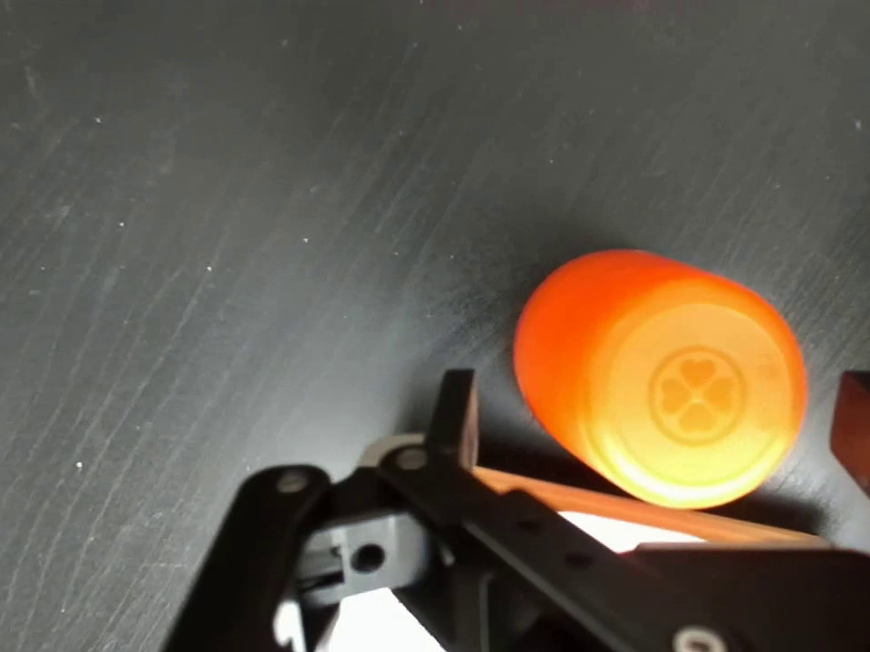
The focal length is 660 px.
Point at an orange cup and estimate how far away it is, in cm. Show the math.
Pixel: (662, 369)
Endpoints: (594, 468), (726, 279)
Size in the image = sqrt((726 - 594)**2 + (468 - 279)**2) = 231 px
Real size ~ 5.6 cm
Distance = focal length * real size / size in the image = 660 * 5.6 / 231 = 16.0 cm
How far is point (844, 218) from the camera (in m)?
0.268
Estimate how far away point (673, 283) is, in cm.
16.1
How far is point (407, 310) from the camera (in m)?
0.257
